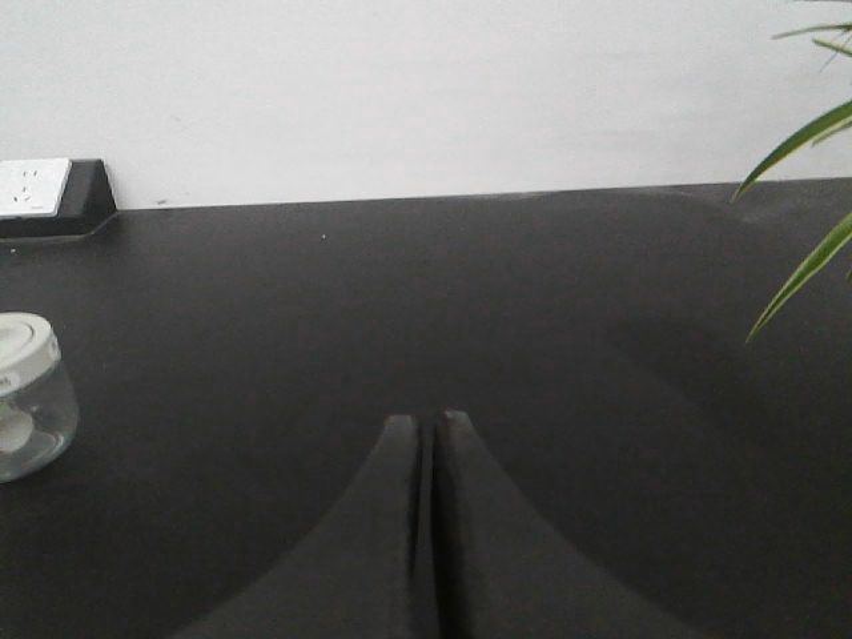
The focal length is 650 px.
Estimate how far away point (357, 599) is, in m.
0.066
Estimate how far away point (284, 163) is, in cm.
84.5
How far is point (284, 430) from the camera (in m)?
0.434
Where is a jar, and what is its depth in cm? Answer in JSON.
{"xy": [40, 413], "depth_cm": 38.5}
